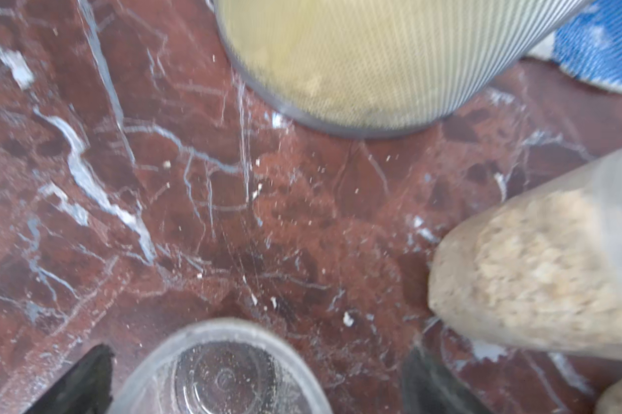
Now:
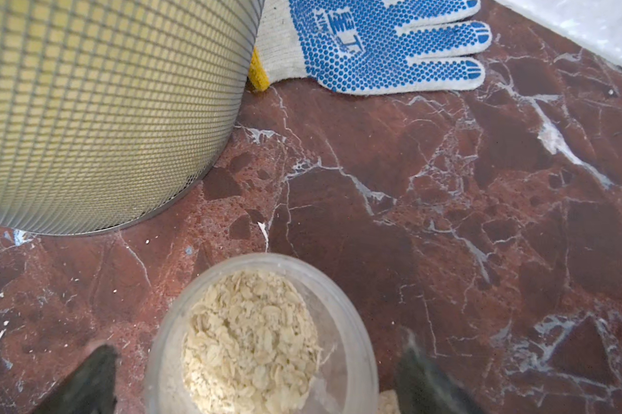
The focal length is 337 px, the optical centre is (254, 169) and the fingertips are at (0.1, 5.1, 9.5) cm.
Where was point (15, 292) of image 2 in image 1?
[269, 164]
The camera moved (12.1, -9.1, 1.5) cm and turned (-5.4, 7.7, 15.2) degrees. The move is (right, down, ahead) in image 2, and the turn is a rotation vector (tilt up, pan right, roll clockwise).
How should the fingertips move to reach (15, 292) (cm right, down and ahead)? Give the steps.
Same point in image 1: (269, 164)
Lens distortion: small
Corrected for the turn = (269, 164) rotated by (5.4, -7.7, -15.2) degrees = (218, 135)
Shift in x = 218 - 15 = 203 px
Pixels from centre = 218 - 254 = -36 px
Depth = (focal length * move right - pixels from centre * move ahead) / shift = (337 * 12.1 - (-36) * 1.5) / 203 = (4077.7 - (-54)) / 203 = 4131.7 / 203 = 20.4 cm
Right of the camera ≈ -14.5 cm
Down from the camera ≈ 6.9 cm
From the fingertips = (right, down, depth) - fingertips = (-14.5, 6.9, 20.4) - (0.1, 5.1, 9.5) = (-14.6, 1.8, 10.9) cm
Would the fingertips close on that exact spot? no
